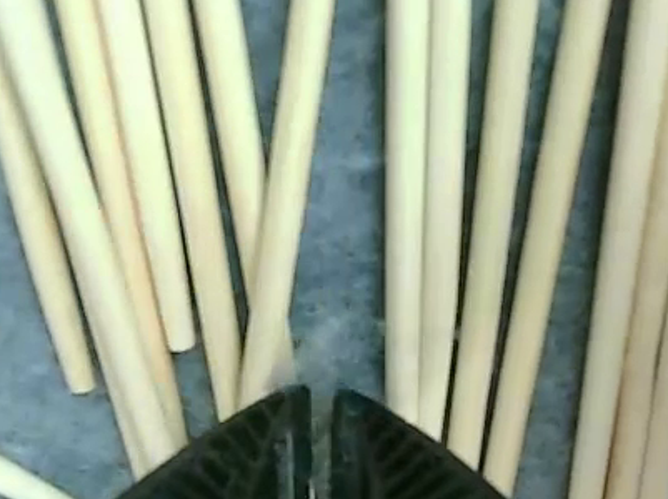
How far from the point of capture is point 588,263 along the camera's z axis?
0.117 meters

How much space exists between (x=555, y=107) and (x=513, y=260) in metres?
0.025

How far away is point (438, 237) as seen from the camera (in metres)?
0.112

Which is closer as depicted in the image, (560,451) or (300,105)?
(300,105)

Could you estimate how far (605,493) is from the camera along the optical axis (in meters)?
0.131

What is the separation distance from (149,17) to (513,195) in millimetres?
58

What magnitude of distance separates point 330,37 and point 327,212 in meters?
0.026

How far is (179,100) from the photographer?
4.25 inches

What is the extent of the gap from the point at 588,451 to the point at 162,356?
0.241ft

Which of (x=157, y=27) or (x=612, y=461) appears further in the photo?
(x=612, y=461)

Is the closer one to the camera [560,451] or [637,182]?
[637,182]

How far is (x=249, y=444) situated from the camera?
0.107 m

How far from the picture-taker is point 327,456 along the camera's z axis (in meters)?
0.131

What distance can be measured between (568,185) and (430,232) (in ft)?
0.070

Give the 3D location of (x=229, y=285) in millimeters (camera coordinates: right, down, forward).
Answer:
(-17, 6, 120)

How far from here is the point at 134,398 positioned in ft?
0.415

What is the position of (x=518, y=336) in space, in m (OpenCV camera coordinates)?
(0.030, 0.014, 0.120)

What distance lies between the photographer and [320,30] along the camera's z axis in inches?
4.00

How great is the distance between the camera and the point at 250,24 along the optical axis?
0.348ft

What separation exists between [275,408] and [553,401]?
1.89 inches

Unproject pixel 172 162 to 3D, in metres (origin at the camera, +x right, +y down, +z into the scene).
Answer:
(-0.024, -0.013, 0.114)
